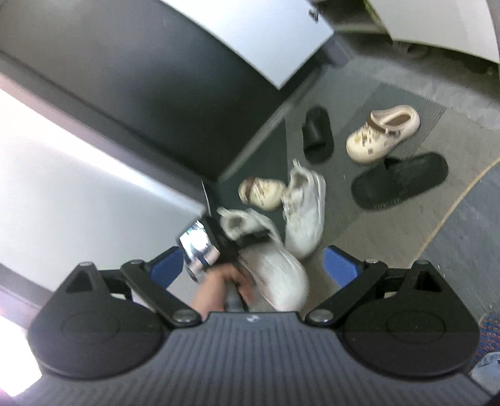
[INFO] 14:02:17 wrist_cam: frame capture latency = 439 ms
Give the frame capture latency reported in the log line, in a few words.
439 ms
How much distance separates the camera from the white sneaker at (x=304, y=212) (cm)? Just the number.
66.1
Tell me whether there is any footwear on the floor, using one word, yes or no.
Yes
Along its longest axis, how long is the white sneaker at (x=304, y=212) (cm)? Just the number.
28.0
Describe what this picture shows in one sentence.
A wrist-camera view shows an open black gripper with blue pads above a grey floor with white sneakers, cream clogs and black slides, while a hand holds a dark device near the sneakers.
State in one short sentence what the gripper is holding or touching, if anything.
The gripper is open and doesn't appear to be holding anything.
